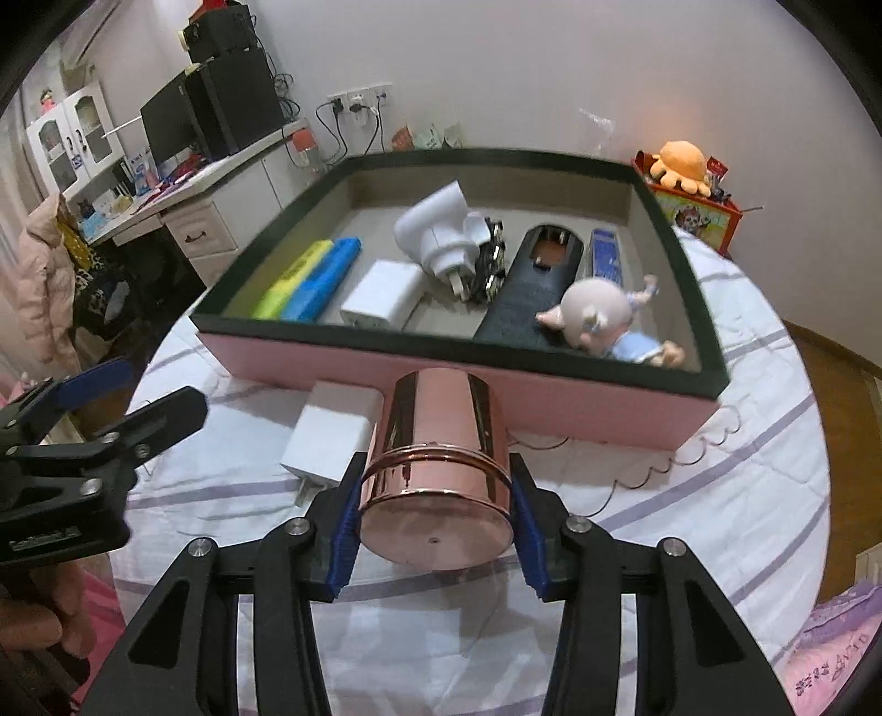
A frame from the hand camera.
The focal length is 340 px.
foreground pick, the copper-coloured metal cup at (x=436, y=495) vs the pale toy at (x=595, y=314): copper-coloured metal cup
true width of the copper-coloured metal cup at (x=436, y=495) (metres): 0.041
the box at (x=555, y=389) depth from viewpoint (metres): 0.127
